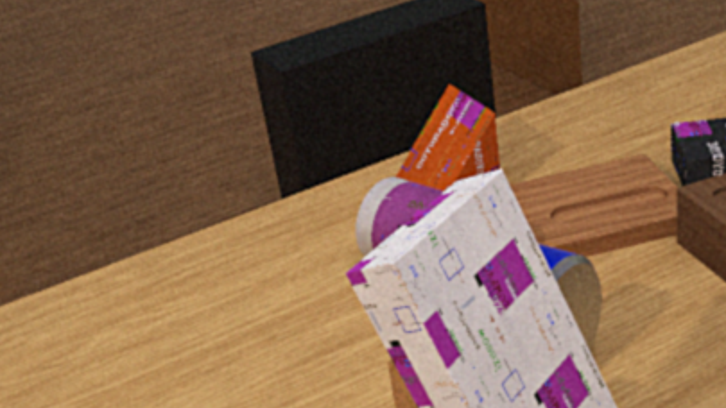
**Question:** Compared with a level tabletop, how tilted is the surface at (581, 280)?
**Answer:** 90 degrees

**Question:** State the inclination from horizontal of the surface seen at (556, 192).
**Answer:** 0 degrees

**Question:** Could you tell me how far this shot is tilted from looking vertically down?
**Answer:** 62 degrees

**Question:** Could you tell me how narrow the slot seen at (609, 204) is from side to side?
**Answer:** 2.6 centimetres

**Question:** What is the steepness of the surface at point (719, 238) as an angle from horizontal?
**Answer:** 90 degrees

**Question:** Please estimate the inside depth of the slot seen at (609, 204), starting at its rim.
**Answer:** 0.5 centimetres

